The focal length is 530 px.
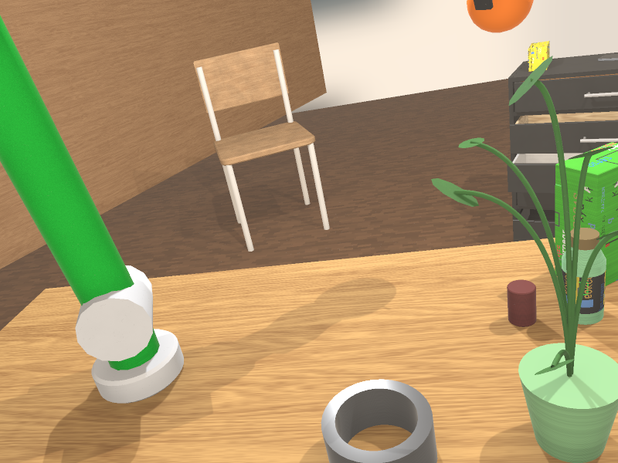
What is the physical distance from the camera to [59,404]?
67.1cm

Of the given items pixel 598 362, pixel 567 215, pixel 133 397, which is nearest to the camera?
pixel 567 215

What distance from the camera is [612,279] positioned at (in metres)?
0.679

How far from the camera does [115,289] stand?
0.614 m

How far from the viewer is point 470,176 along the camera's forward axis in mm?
2840

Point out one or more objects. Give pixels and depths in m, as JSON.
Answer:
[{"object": "cylinder", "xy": [521, 302], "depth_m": 0.622}]

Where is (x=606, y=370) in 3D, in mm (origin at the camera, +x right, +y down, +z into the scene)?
(251, 118, 451)

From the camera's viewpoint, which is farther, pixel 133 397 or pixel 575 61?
pixel 575 61

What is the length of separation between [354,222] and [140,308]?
2.023 meters

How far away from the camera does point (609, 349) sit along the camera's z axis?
57.6 cm

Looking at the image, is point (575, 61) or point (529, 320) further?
point (575, 61)

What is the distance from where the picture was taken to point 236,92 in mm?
2613

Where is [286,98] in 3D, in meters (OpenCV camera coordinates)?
(-0.114, -0.668, 2.672)

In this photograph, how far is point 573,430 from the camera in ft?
1.437

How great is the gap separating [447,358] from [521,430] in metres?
0.124

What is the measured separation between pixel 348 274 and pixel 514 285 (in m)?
0.267

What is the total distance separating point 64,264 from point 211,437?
24.9 centimetres

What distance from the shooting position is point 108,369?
660mm
